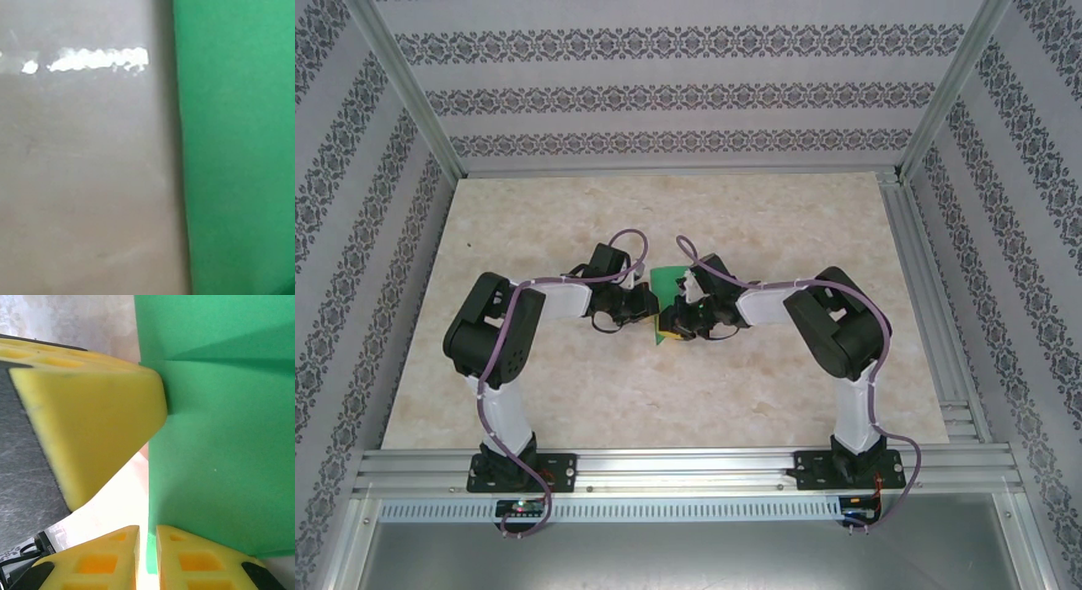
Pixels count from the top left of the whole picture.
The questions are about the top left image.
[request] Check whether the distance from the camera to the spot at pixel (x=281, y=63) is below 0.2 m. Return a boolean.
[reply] true
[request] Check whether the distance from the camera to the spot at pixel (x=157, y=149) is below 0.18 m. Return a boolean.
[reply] true
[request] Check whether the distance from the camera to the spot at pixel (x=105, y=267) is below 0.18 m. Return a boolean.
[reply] true
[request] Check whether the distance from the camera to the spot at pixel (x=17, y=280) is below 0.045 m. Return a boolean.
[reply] false
